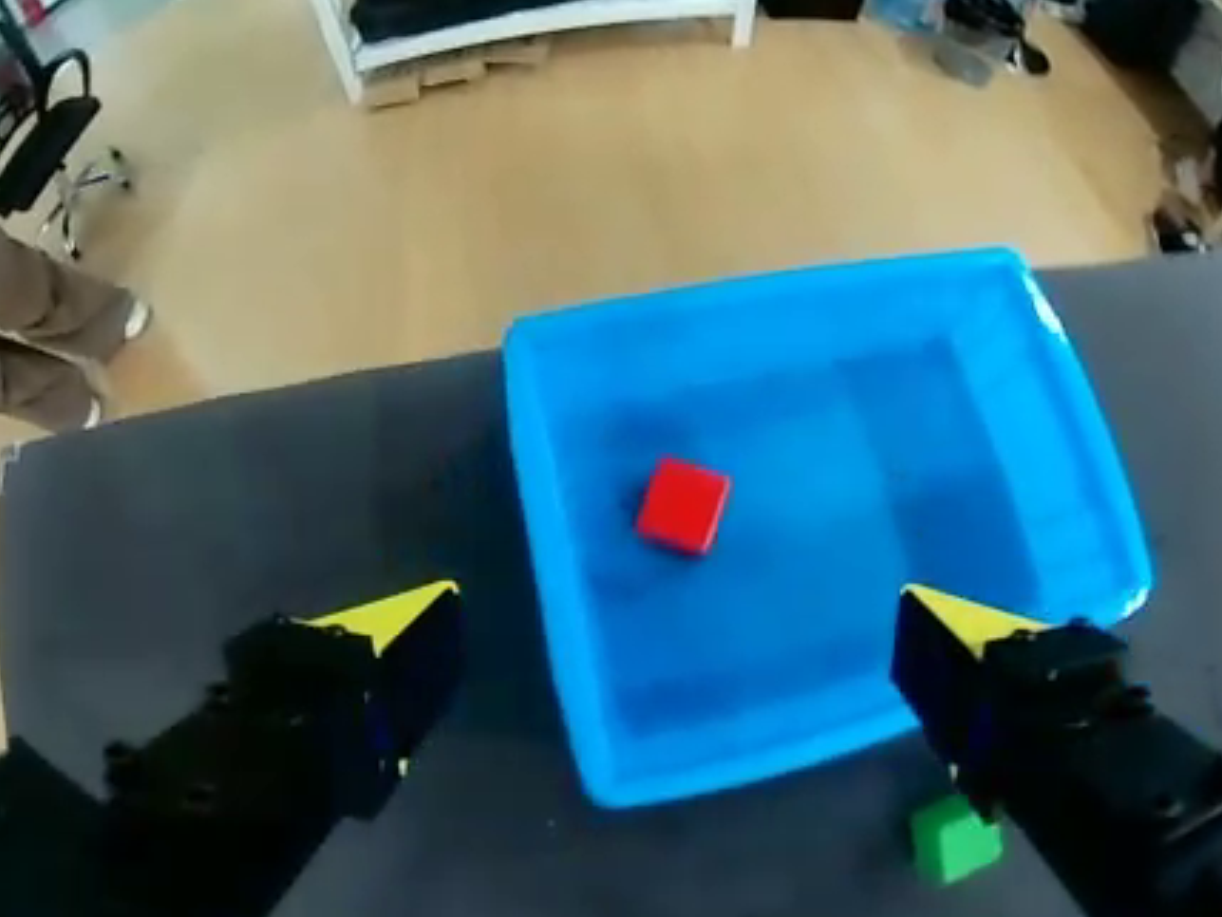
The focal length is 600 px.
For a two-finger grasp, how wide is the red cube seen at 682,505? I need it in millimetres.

30 millimeters.

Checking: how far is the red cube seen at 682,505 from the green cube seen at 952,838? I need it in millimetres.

184 millimeters.

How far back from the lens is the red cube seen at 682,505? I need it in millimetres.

221 millimeters.

